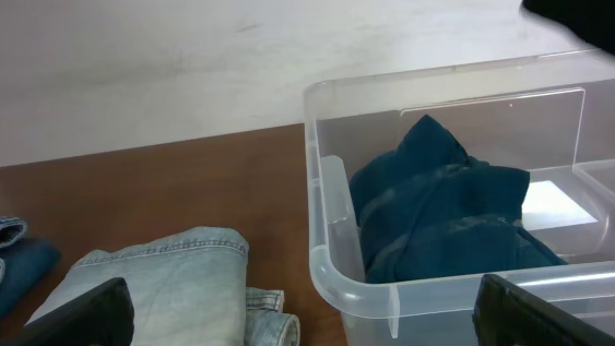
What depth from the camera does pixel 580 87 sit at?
36.3 cm

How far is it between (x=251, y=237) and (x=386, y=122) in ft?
0.612

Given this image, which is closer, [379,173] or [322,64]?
[379,173]

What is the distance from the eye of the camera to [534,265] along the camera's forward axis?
0.222 metres

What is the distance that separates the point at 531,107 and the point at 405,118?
0.134 metres

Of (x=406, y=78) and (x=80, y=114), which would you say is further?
(x=80, y=114)

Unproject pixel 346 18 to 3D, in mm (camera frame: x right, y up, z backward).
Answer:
(61, 239, -543)

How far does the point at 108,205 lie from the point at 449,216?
42.3 centimetres

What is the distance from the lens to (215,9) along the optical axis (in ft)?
1.719

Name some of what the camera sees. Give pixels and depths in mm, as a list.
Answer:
- white label (552, 201): 364 mm
- blue garment (436, 209): 272 mm

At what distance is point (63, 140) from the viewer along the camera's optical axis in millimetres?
603

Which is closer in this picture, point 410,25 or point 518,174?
point 518,174

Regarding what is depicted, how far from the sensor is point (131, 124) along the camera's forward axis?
599mm

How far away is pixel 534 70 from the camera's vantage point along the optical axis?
1.144ft

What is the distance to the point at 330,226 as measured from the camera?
0.573 feet

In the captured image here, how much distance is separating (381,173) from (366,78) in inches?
3.73

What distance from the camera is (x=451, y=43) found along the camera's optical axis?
0.573 m

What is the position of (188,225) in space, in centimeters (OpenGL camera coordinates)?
(-13.8, -6.1, -41.2)
